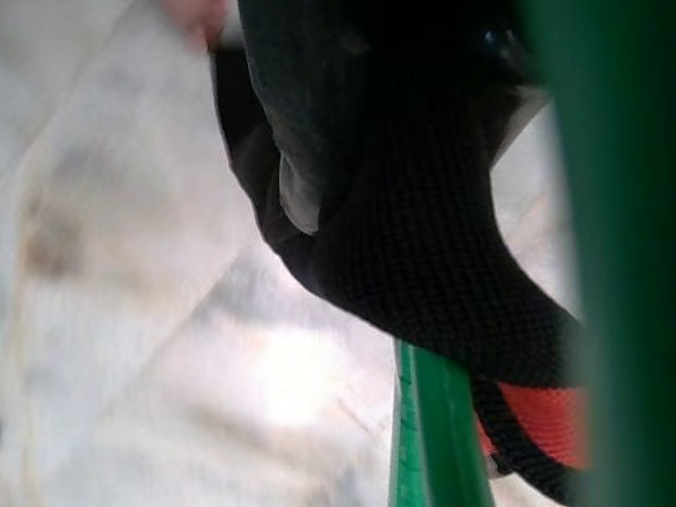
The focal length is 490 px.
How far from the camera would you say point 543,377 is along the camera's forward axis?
0.204ft

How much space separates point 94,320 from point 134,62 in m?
0.377

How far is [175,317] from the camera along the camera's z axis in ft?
2.360

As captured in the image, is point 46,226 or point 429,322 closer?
point 429,322

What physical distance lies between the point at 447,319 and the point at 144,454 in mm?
816

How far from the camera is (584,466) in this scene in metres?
0.064

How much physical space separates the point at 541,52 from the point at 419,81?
0.054ft

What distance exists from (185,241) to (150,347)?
0.564 ft

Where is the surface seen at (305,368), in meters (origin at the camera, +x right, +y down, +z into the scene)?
(-0.048, 0.169, 0.722)

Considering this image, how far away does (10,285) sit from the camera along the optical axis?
73.1 centimetres

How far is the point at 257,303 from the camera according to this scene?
2.330 ft

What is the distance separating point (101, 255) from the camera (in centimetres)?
71.3

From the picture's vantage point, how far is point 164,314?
0.719 metres

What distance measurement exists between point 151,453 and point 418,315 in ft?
2.652

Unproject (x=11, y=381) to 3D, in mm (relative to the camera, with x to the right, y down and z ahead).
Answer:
(-507, 199, 752)

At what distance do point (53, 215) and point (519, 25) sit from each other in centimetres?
77.7

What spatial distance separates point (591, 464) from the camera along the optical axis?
0.207ft

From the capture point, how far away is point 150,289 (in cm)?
71.5

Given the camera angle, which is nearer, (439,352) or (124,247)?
(439,352)

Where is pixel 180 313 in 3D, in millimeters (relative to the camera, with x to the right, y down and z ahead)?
(-231, 87, 718)

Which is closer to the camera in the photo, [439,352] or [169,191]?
[439,352]
